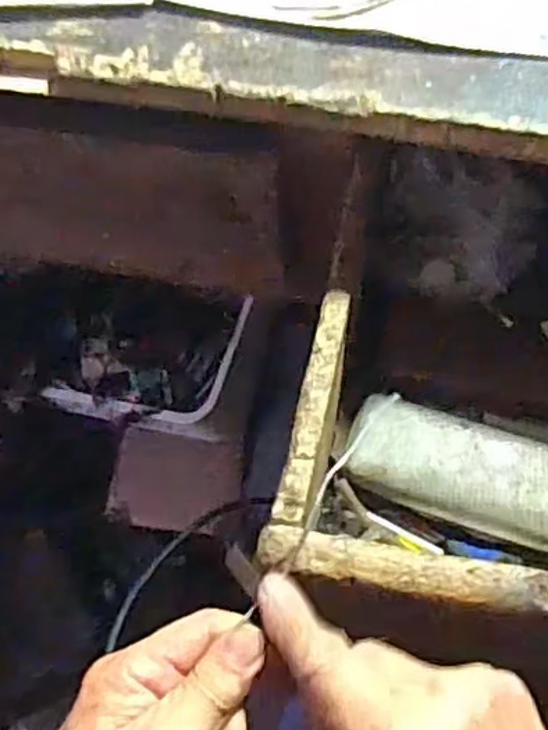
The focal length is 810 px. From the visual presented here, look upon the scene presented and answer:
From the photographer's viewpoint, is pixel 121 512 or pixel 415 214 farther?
pixel 121 512

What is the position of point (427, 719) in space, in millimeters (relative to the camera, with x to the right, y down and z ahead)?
(52, 120, 276)

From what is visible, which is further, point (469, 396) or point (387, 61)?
point (469, 396)

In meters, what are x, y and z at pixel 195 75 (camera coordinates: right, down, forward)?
(-0.037, -0.137, 0.383)

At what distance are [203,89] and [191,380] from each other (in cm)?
50.0

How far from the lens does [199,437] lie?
0.87 metres

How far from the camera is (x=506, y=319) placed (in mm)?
468

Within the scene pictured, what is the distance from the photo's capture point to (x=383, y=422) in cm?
44.1

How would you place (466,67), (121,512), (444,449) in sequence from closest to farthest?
(466,67)
(444,449)
(121,512)

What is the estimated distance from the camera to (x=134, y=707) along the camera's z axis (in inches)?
12.58

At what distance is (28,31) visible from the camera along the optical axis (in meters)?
0.40

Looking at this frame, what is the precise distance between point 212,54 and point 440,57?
4.32 inches

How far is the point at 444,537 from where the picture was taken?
44.5 cm

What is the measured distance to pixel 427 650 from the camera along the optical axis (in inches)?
37.64

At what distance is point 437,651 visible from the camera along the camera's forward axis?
3.145 ft

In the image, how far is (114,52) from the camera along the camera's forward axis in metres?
0.40

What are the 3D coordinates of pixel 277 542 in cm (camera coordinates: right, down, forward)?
(0.2, 7.7, 35.7)

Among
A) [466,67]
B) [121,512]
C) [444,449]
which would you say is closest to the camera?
[466,67]

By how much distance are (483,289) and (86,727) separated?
0.30 m

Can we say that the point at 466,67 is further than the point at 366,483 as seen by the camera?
No

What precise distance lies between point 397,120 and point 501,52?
0.07 meters

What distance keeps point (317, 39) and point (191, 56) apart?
0.203 ft

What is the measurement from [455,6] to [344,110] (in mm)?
88
